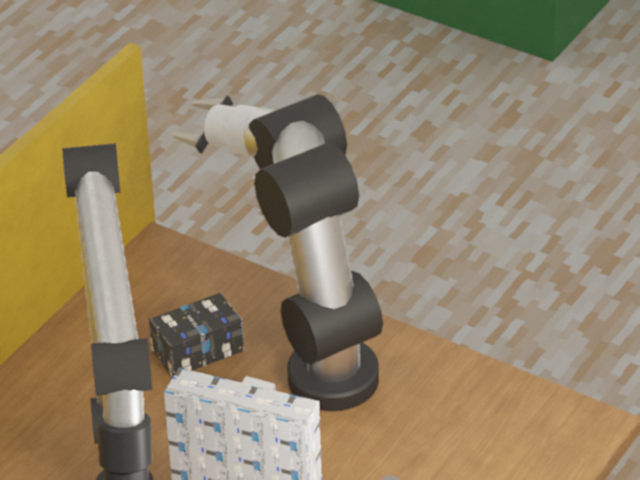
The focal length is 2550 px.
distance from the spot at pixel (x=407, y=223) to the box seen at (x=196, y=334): 1.46 m.
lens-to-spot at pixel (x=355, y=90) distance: 5.55 m.
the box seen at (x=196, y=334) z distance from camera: 3.79 m.
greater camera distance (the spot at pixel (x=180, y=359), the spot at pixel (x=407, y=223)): The spot at pixel (x=407, y=223).
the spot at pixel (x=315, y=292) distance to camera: 3.66 m.
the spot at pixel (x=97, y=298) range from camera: 3.14 m.
